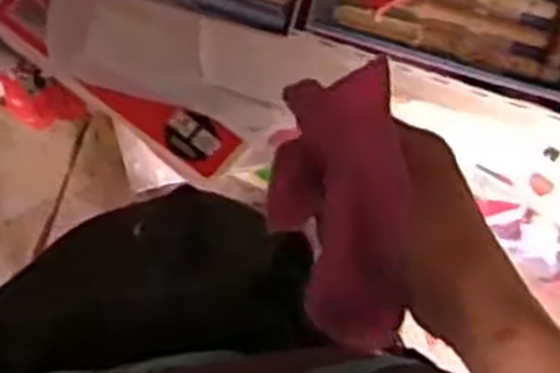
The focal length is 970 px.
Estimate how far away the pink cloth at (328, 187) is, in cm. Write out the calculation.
Opposite edges: (370, 60), (370, 351)
Real span ≈ 13.9 cm
Apparent span = 351 - 60 = 291 px
Depth = focal length · real span / apparent span = 970 · 13.9 / 291 = 46.3 cm
